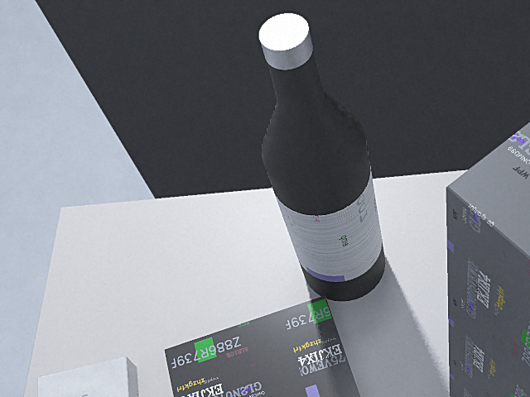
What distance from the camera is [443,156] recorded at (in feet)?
3.408

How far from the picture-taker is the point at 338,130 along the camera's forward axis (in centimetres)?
51.8

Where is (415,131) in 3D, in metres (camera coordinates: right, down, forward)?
(0.194, -0.087, 0.993)

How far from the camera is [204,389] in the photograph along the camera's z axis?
25.93 inches

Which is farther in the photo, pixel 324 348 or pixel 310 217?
pixel 324 348

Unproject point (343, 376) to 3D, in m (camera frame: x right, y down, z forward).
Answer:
(0.065, 0.149, 0.640)

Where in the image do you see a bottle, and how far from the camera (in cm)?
(320, 169), 52.5 cm

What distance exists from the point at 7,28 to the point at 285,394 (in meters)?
1.952

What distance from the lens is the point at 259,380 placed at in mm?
653

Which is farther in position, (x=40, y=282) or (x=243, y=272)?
(x=40, y=282)

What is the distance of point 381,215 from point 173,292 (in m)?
0.210

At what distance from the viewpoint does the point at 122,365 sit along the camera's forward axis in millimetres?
666

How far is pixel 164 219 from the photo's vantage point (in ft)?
2.541

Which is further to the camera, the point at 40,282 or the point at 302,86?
the point at 40,282

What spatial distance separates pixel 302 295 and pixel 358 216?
143mm

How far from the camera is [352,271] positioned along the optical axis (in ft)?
2.105

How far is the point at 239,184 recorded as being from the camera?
1110mm

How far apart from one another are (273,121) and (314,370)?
0.236m
